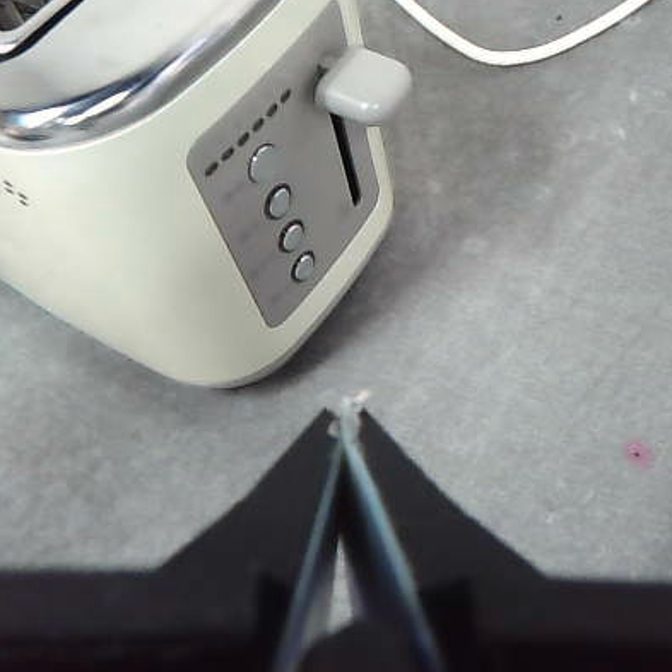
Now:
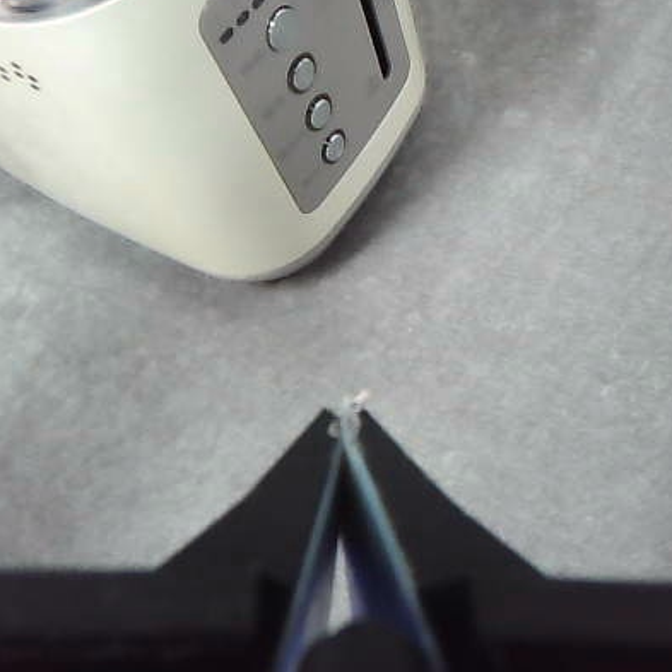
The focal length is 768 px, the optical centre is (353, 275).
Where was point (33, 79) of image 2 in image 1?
[22, 196]
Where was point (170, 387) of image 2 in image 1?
[122, 491]
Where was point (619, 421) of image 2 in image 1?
[563, 550]
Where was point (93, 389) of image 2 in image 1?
[44, 488]
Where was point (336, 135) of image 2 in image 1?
[305, 257]
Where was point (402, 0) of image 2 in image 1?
[375, 136]
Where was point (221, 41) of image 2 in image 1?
[206, 174]
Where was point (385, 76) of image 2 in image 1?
[355, 203]
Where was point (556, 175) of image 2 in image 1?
[511, 302]
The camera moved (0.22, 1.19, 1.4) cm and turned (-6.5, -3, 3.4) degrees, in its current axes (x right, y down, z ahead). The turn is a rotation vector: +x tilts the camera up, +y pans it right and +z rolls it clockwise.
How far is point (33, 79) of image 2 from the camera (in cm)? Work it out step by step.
Same point in image 1: (22, 196)
Lens distortion: small
Without the rotation = (22, 196) rotated by (6.5, 3, -3.4) degrees = (57, 128)
Shift in y = 128 − 79 = 49 px
Pixels from centre = 128 − 275 = -147 px
Depth = (focal length × move down − pixels from centre × move ahead) / shift = (768 × 1.19 − (-147) × 1.4) / 49 = (913.92 − (-205.8)) / 49 = 1119.72 / 49 = 22.9 cm
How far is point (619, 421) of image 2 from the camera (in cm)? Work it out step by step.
Same point in image 1: (563, 550)
Lens distortion: small
Without the rotation = (563, 550) rotated by (6.5, 3, -3.4) degrees = (613, 445)
Shift in y = 445 − 421 = 24 px
Pixels from centre = 445 − 275 = 170 px
Depth = (focal length × move down − pixels from centre × move ahead) / shift = (768 × 1.19 − 170 × 1.4) / 24 = (913.92 − 238) / 24 = 675.92 / 24 = 28.2 cm
